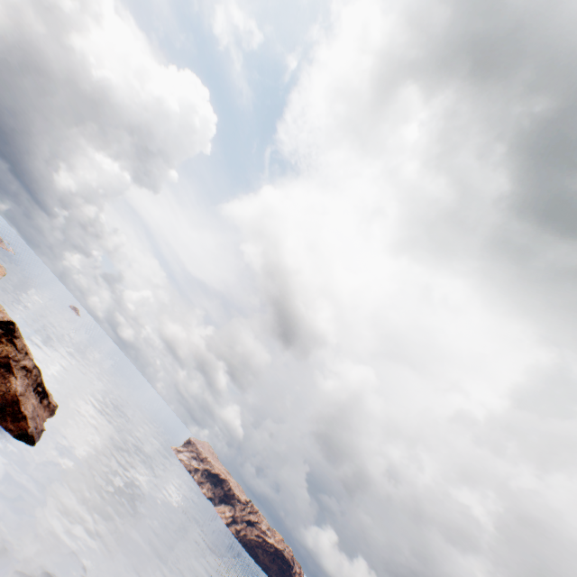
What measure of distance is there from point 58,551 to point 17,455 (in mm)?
16233

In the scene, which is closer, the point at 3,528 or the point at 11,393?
the point at 3,528

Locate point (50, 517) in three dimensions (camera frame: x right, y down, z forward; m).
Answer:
(-34.07, 32.78, 41.22)

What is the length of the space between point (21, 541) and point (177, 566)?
148 ft

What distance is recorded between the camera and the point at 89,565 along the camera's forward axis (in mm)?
41125

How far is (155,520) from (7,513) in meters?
48.8

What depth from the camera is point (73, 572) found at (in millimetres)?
37750

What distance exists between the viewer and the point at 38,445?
171 feet

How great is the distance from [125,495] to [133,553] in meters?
18.4

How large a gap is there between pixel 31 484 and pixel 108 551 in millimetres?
17052

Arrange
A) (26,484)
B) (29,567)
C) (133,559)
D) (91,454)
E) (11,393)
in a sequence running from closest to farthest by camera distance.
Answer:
(29,567) < (26,484) < (11,393) < (133,559) < (91,454)

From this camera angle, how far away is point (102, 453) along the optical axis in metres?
75.2

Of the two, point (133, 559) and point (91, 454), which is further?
point (91, 454)

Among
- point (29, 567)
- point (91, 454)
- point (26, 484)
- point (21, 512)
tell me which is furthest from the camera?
point (91, 454)

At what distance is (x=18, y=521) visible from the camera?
36.0 m

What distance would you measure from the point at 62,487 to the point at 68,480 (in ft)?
12.1

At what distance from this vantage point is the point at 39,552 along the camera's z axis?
35.3 metres

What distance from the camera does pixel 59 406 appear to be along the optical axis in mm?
73625

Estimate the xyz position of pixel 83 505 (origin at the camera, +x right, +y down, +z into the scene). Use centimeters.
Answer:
(-3601, 3807, 5066)

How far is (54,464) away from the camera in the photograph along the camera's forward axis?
171 feet

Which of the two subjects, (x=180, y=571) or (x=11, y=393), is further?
(x=180, y=571)

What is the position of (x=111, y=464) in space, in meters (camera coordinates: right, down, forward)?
(-45.86, 45.63, 74.69)

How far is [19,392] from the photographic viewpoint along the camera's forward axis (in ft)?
164
